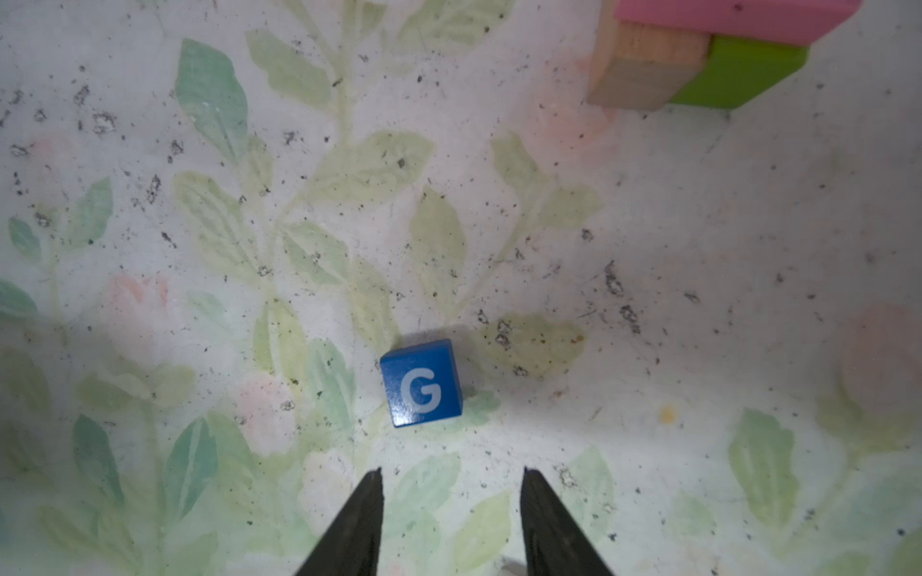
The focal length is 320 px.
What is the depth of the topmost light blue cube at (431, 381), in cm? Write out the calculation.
Real span ≈ 3.1 cm
Opposite edges: (386, 390), (457, 376)
Apparent span = √((457 − 386)² + (390 − 376)²) = 72 px
Depth = focal length × real span ÷ apparent span = 320 × 3.1 ÷ 72 = 13.8 cm
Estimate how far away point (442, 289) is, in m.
0.146
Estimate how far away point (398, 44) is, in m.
0.138
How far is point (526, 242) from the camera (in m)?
0.141
